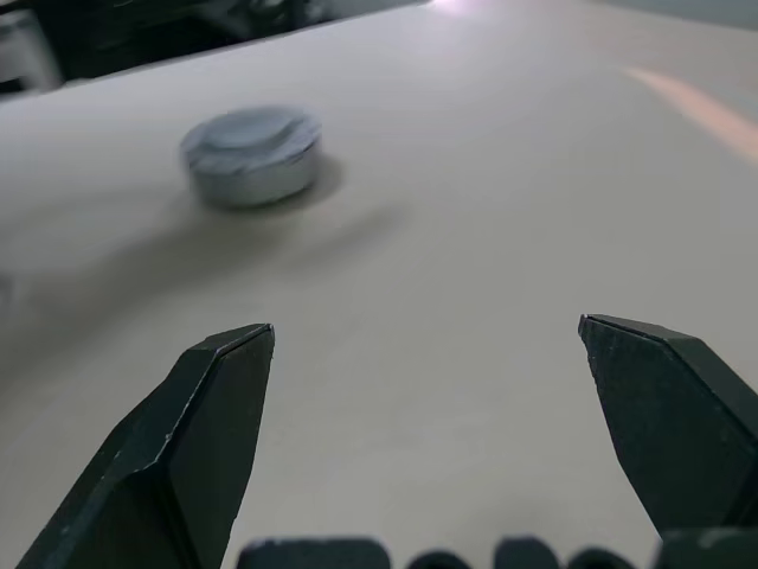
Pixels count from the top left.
Input: How wide is the motor housing at (255, 180) from the gripper's point of view?
Output: 0.083 meters.
Input: What's the range from the camera to the lid at (250, 129)?
Output: 0.295 meters.
